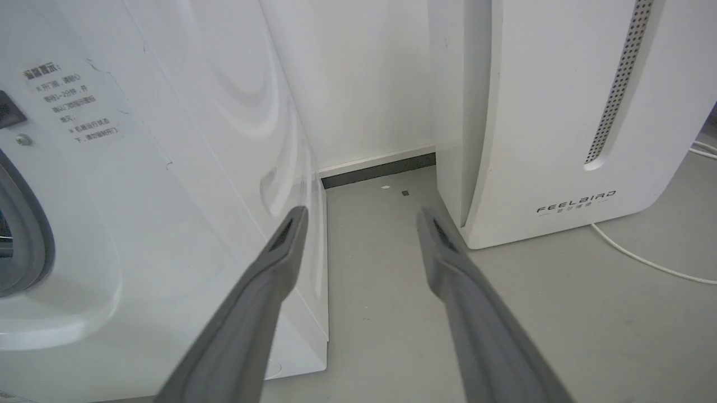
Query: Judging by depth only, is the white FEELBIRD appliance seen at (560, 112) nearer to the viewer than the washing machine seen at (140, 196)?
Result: No.
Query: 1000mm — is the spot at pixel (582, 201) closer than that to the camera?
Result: Yes.
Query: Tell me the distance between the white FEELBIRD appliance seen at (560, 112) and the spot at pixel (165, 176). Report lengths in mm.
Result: 451mm.
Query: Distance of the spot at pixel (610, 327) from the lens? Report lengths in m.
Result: 0.416m.
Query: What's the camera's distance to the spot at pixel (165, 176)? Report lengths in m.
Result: 0.189m.
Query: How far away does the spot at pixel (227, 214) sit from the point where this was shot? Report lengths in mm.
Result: 241mm.
